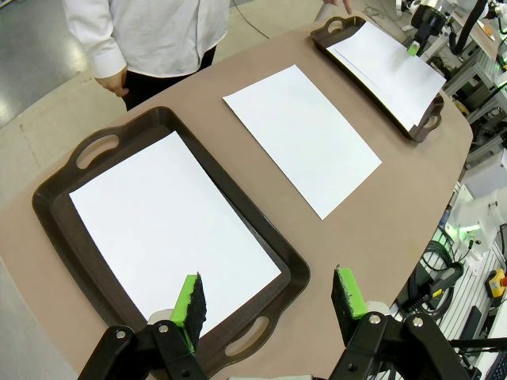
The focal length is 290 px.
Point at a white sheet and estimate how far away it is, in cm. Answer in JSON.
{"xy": [405, 83], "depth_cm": 70.5}
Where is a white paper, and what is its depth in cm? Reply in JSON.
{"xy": [326, 160], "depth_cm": 54.3}
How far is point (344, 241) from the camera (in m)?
0.496
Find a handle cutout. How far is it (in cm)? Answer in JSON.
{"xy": [236, 347], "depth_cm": 38.7}
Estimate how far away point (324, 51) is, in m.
0.644
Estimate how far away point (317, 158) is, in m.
0.539
